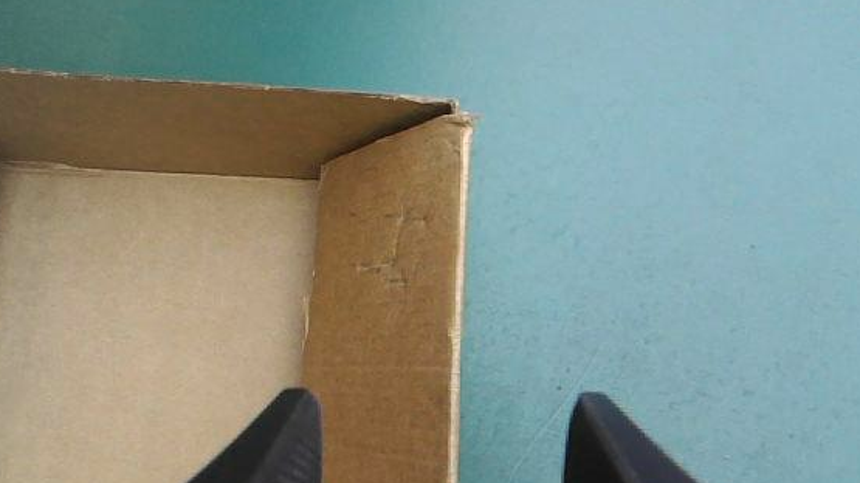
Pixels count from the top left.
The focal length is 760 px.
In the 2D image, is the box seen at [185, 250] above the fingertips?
Yes.
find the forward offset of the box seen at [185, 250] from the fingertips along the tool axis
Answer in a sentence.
Counting only the direction the gripper points, the box is ahead of the jaw tips by 232mm.
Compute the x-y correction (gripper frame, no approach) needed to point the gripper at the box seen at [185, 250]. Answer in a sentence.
To line the gripper up with the box seen at [185, 250] in its own frame, it should move 119mm to the left and 57mm down.
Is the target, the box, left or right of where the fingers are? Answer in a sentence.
To reach the box, the hand has to go left.
